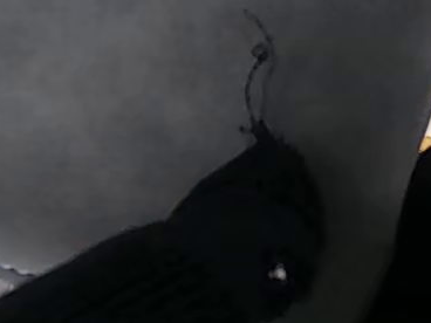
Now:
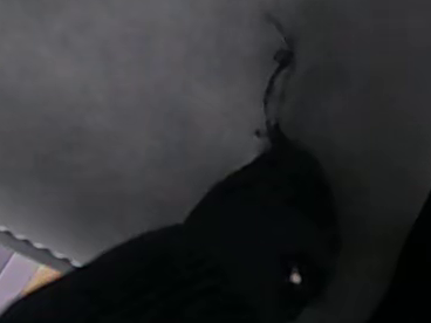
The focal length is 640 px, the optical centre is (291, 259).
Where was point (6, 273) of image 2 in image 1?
out of view
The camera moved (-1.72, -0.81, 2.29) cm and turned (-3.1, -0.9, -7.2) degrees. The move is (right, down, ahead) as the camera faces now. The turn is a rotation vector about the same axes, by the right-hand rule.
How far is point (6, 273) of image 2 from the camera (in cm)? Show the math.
Same point in image 1: out of view, so can't triangulate
Depth ≈ 63.0 cm
